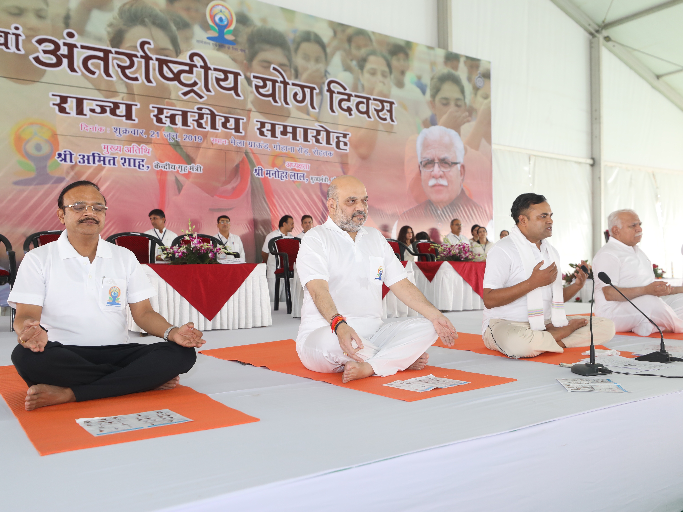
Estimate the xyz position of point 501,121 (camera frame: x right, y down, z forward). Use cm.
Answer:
(304, -255, 1044)

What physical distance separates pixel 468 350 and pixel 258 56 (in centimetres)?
583

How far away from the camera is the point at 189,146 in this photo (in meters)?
7.19

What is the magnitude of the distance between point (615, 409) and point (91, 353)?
6.23ft

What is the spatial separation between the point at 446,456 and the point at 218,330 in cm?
353

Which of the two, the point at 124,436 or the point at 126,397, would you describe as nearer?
the point at 124,436

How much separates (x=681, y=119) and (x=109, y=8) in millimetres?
13085

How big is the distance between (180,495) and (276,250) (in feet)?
17.3

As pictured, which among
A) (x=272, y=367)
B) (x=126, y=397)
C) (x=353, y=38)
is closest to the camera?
(x=126, y=397)

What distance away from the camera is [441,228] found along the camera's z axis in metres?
9.21

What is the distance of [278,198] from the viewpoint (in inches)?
307

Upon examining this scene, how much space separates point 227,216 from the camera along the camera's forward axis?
740cm

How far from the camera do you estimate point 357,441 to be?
5.04 ft

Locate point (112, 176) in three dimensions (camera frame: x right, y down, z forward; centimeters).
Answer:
(-273, -95, 670)

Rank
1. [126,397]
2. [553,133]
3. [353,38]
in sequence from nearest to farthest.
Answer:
1. [126,397]
2. [353,38]
3. [553,133]

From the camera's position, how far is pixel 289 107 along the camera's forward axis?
7.94 m

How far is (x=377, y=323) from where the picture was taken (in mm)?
2666

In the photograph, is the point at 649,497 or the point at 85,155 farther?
the point at 85,155

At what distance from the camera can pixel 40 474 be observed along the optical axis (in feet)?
4.42

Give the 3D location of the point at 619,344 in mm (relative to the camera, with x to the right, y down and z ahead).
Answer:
(1730, 552, 3402)

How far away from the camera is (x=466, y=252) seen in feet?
21.5

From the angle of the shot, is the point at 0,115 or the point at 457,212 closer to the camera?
the point at 0,115

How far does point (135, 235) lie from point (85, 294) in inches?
126
